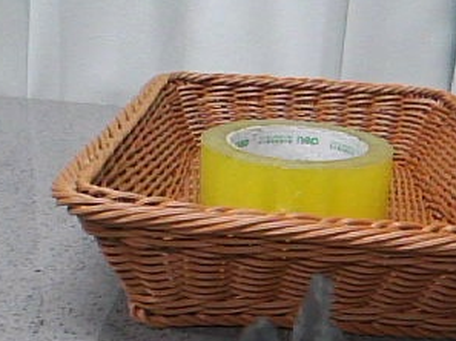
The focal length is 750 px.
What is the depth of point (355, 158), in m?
0.406
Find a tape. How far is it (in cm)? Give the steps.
Location: (323, 169)
Edges: (201, 161), (390, 174)
Size in the image = √((390 − 201)² + (174 − 161)²) = 189 px
Actual size ≈ 10.3 cm
Distance from the camera = focal length × actual size ÷ size in the image = 750 × 10.3 ÷ 189 = 40.9 cm
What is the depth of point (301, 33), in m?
0.758
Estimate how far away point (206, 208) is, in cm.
30.3
